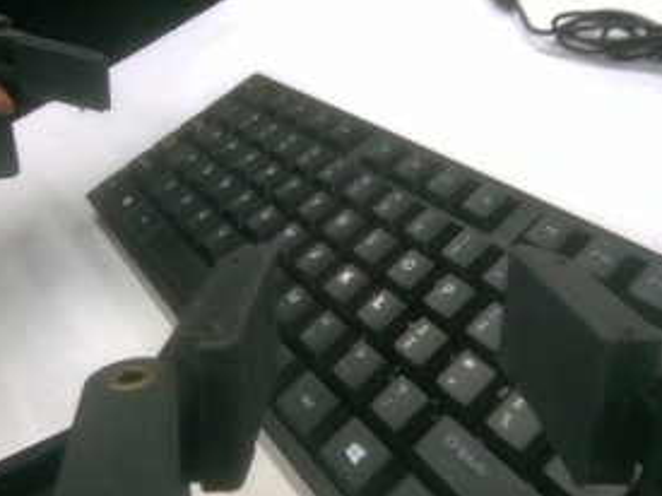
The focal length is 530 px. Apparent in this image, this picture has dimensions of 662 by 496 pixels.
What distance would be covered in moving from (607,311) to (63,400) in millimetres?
220

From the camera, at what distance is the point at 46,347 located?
247mm

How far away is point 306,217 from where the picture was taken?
0.22 metres

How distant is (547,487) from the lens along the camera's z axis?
0.13 meters

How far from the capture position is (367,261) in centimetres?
19.6

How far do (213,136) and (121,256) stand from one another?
3.19 inches

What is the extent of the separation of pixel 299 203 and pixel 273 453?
10.6 centimetres

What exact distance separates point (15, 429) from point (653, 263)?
250 mm

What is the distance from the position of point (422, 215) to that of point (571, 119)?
0.10 m

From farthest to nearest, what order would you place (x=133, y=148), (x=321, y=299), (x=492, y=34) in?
1. (x=133, y=148)
2. (x=492, y=34)
3. (x=321, y=299)

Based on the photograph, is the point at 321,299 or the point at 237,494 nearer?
the point at 237,494

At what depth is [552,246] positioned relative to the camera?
17.4 cm

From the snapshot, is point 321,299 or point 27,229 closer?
point 321,299

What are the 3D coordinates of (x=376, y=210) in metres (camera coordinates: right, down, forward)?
(0.019, -0.015, 0.211)

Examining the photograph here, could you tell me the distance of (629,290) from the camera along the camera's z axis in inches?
6.15

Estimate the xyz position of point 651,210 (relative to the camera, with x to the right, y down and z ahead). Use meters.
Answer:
(0.125, -0.015, 0.200)

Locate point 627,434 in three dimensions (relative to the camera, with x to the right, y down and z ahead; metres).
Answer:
(0.041, 0.026, 0.071)

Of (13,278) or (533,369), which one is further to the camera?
(13,278)

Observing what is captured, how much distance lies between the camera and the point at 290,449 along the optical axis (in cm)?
16.3

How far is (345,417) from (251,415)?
0.317 feet

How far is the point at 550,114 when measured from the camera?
0.835 ft

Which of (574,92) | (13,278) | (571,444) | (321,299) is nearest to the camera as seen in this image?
(571,444)

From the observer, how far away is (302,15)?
1.366 ft
